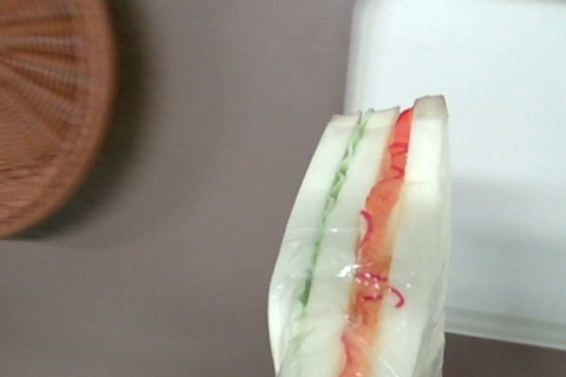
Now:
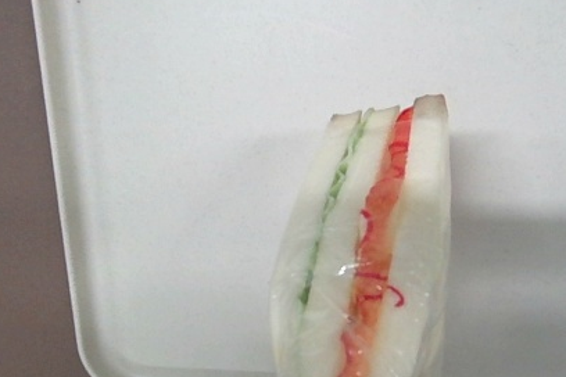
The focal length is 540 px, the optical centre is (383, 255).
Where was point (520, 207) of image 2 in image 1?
out of view
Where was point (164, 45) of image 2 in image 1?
[420, 76]
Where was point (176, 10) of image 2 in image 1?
[433, 55]
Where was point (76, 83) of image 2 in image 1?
[355, 96]
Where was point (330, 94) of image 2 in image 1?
[528, 120]
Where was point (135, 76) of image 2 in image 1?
[396, 95]
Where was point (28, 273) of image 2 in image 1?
hidden
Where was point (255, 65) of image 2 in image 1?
[480, 96]
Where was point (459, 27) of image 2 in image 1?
out of view
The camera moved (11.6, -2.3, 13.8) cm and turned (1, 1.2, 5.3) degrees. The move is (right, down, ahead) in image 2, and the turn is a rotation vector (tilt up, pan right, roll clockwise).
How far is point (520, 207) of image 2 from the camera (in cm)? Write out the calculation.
Match in image 1: out of view, so can't triangulate
Estimated depth ≈ 27.9 cm
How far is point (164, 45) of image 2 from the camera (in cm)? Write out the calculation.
Match in image 1: (420, 76)
Lens distortion: small
With the camera's turn undone = (420, 76) rotated by (-1, -1.2, -5.3) degrees = (392, 84)
Disparity in x = 392 - 164 = 228 px
Pixels from centre = 392 - 383 = 9 px
Depth = (focal length × move right - pixels from centre × move ahead) / disparity = (540 × 11.6 - 9 × 13.8) / 228 = (6264 - 124.2) / 228 = 6139.8 / 228 = 26.9 cm
